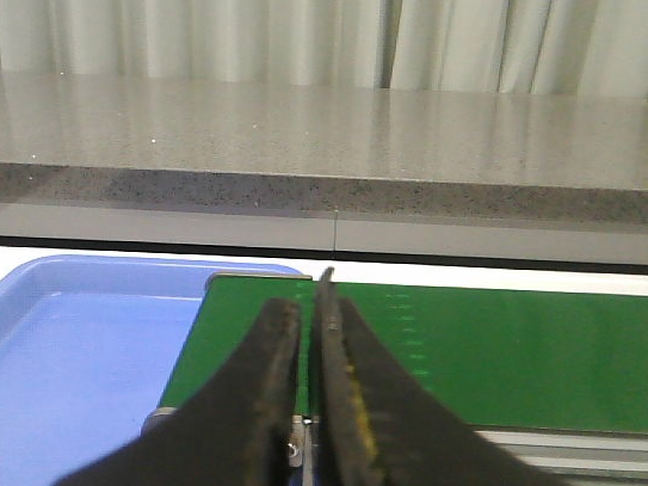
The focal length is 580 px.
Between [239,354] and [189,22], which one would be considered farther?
[189,22]

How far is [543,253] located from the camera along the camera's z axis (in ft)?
2.072

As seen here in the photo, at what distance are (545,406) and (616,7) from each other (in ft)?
3.509

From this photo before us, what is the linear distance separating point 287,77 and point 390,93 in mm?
222

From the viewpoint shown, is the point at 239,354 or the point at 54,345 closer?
the point at 239,354

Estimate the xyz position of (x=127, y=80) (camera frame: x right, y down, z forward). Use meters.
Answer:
(-0.390, -0.321, 1.134)

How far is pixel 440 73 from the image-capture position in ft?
3.868

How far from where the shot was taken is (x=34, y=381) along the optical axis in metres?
0.426

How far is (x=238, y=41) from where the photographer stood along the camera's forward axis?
1138 millimetres

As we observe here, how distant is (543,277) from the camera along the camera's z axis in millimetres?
607

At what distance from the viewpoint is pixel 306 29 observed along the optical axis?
112.2cm

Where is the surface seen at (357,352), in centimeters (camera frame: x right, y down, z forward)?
(0.5, 1.7, 9.3)

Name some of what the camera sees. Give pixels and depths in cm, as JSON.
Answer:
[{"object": "belt", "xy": [524, 348], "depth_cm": 37.7}, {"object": "blue tray", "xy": [36, 371], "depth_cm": 43.6}]

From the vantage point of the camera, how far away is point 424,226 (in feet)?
2.034

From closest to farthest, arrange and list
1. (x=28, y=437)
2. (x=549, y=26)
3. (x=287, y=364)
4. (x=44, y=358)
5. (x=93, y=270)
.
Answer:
1. (x=287, y=364)
2. (x=28, y=437)
3. (x=44, y=358)
4. (x=93, y=270)
5. (x=549, y=26)

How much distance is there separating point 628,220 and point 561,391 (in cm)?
34.4

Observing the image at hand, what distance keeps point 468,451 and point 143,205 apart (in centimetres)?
58.8

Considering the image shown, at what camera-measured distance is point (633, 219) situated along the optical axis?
24.11 inches
